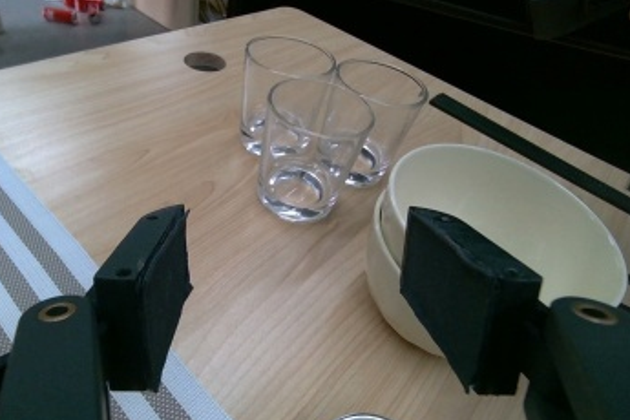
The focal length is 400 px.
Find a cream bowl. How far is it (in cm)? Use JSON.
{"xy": [464, 179], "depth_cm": 25.4}
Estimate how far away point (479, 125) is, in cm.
45.1
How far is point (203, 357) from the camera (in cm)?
22.1
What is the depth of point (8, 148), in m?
0.312
